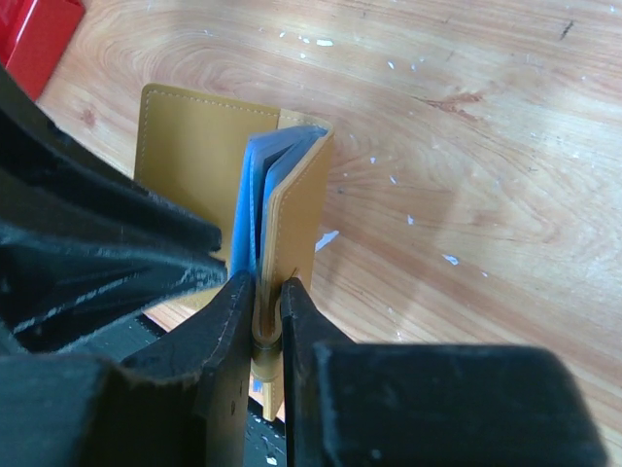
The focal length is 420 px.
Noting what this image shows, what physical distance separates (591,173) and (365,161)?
94mm

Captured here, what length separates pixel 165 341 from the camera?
84 millimetres

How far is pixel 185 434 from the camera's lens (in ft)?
0.186

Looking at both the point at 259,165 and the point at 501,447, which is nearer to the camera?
the point at 501,447

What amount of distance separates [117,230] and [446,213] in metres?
0.142

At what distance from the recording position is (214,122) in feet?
0.588

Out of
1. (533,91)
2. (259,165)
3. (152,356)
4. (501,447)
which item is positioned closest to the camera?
(501,447)

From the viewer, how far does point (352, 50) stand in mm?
208

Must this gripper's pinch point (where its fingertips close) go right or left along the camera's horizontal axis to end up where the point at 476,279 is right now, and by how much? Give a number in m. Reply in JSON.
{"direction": "right", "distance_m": 0.091}

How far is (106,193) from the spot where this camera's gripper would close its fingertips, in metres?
0.068

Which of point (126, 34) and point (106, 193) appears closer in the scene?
point (106, 193)

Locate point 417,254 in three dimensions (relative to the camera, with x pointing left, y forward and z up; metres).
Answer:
(-0.051, 0.206, -0.010)

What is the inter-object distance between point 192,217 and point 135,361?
109 millimetres

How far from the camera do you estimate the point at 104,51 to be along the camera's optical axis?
288 mm

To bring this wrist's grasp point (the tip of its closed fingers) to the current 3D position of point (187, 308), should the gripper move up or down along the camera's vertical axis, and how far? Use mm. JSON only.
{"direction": "down", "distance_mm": 35}

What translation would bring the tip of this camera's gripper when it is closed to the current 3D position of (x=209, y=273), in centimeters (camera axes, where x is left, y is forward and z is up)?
(2.6, 1.9, 0.1)

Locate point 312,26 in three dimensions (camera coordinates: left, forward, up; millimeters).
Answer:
(0, 216, 108)

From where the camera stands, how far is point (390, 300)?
215mm

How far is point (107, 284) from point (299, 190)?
7.9 cm

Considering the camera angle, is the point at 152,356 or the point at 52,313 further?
the point at 52,313

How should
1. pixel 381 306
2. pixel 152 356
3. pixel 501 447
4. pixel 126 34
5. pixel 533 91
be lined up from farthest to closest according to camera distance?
pixel 126 34, pixel 381 306, pixel 533 91, pixel 152 356, pixel 501 447

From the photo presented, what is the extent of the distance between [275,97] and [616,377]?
0.668ft

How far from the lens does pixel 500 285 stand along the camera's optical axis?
0.191m

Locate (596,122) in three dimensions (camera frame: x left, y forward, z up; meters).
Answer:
(-0.111, 0.169, 0.044)

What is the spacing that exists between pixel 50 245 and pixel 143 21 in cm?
21.3

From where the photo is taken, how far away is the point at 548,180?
17.8 cm

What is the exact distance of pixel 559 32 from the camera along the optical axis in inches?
6.70
